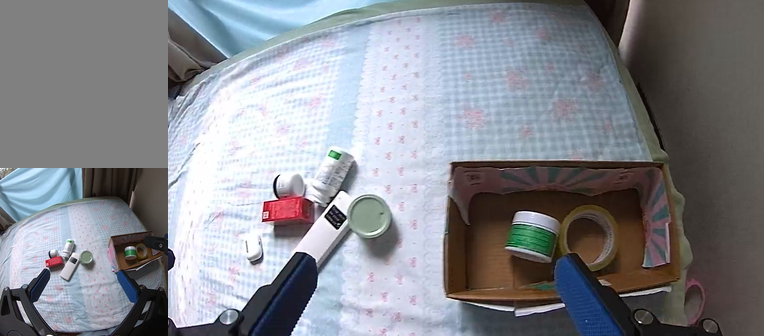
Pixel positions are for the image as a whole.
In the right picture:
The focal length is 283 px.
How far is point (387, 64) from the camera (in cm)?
58.6
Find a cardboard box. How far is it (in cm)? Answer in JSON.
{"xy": [457, 230], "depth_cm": 37.7}
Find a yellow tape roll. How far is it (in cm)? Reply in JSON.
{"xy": [590, 237], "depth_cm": 38.3}
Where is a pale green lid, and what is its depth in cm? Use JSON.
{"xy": [369, 216], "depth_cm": 42.8}
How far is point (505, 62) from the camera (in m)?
0.529
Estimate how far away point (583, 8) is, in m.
0.559
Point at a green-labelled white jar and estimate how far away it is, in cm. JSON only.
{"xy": [533, 234], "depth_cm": 34.3}
